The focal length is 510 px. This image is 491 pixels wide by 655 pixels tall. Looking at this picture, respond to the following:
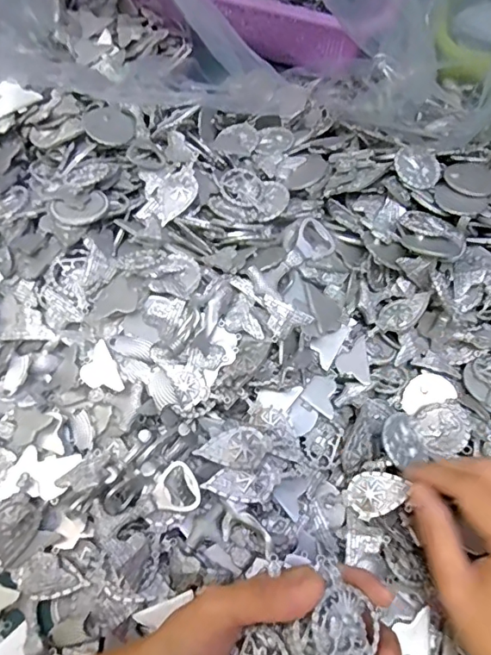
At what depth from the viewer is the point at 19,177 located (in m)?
0.404

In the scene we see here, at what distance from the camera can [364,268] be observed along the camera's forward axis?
1.235 feet

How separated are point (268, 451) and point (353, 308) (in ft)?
0.411

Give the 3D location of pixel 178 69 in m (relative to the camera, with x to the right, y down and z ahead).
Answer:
(-0.061, -0.237, 0.469)

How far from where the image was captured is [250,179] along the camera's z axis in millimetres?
393

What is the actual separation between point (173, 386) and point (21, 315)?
11.8 centimetres

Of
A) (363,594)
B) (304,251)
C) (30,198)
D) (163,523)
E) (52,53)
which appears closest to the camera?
(363,594)

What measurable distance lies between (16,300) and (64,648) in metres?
0.224

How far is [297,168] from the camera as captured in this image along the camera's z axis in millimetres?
408

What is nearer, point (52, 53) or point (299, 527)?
point (299, 527)

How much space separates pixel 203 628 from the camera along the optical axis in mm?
243

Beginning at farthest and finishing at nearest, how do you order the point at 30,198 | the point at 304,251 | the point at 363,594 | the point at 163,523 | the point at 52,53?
the point at 52,53 → the point at 30,198 → the point at 304,251 → the point at 163,523 → the point at 363,594

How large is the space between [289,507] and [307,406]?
0.213 feet

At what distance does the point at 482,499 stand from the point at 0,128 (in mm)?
428

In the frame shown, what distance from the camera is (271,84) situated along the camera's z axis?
0.488 m

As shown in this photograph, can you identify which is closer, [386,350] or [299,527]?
[299,527]

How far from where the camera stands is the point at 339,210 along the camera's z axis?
15.59 inches

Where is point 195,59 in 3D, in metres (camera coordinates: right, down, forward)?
(-0.047, -0.249, 0.475)

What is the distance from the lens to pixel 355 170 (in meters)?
0.391

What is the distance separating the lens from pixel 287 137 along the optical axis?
1.412ft

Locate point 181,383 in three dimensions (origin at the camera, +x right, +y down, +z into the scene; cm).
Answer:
(-4.1, 3.6, 32.8)

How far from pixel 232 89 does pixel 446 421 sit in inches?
13.96

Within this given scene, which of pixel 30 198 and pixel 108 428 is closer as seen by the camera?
pixel 108 428
